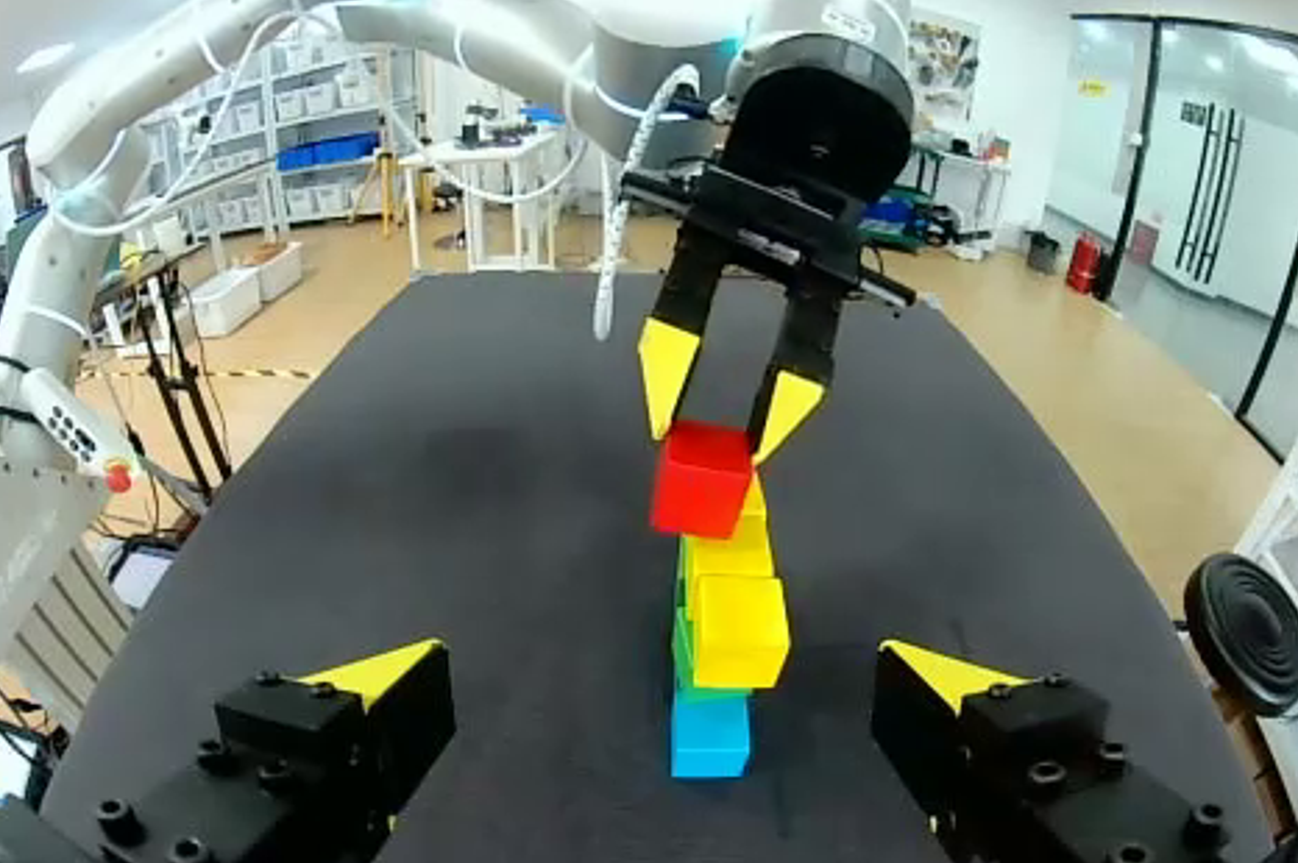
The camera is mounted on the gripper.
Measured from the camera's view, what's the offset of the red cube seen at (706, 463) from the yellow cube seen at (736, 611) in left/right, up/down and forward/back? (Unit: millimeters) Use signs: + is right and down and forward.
[-11, -51, 5]
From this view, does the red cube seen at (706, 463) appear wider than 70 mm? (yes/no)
No.
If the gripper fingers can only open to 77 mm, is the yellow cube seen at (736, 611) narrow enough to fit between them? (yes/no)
Yes.
